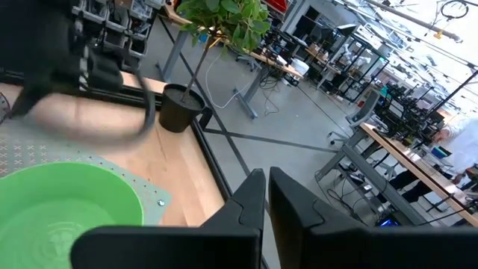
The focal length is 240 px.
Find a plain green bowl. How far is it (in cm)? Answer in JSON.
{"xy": [63, 198], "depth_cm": 24.3}
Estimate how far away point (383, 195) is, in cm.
218.5
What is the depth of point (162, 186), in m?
0.517
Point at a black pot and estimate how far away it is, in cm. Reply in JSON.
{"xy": [178, 115], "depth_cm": 63.4}
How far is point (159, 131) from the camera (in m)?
0.647
